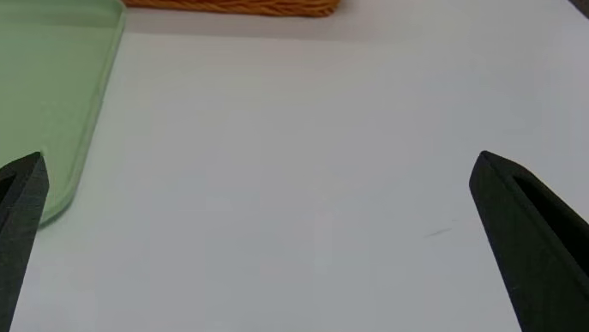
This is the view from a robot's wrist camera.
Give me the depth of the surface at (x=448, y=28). The surface at (x=448, y=28) has a depth from the camera of 49.3 cm.
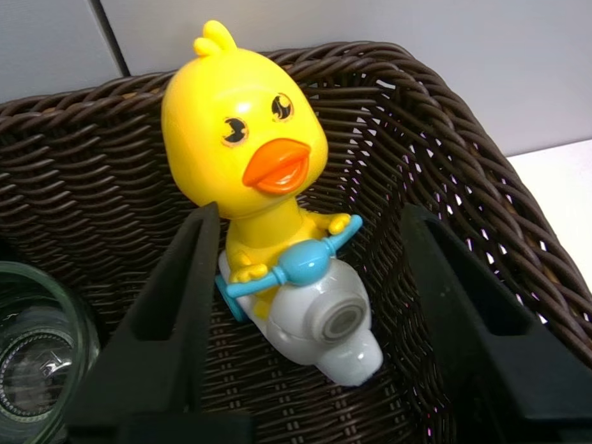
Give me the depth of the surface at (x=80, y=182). The surface at (x=80, y=182) has a depth from the camera of 18.7 cm.
